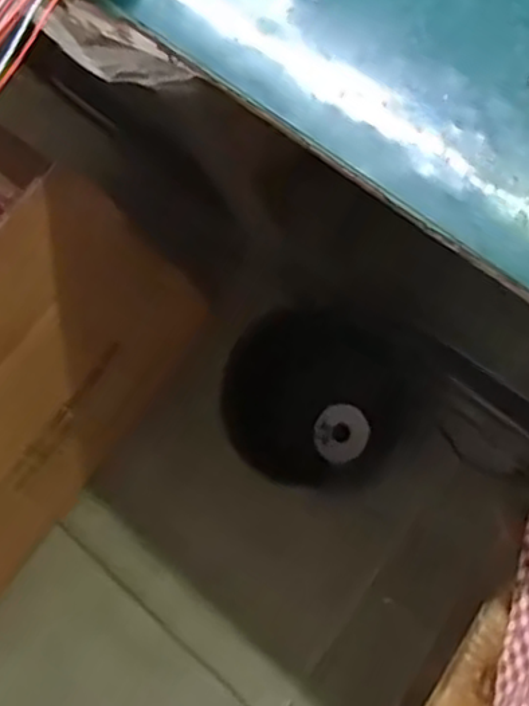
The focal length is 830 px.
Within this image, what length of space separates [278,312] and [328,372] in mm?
96

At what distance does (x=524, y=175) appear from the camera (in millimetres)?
403

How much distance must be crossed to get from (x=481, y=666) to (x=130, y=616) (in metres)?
0.617

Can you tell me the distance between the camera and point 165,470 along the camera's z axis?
1.075 m

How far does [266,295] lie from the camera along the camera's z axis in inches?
38.60

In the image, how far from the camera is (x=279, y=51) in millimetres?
443

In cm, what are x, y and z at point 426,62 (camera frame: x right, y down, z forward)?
(8.6, -15.6, 42.4)

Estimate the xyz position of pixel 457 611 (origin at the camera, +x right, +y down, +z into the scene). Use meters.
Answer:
(0.231, 0.291, 1.042)

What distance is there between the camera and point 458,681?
24.04 inches

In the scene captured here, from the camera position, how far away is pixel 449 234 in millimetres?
404

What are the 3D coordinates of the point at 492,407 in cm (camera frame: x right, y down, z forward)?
(27.5, 6.3, 101.0)

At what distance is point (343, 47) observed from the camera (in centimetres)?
43.5

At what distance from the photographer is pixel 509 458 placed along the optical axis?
1.023m

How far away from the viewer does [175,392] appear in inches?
40.67
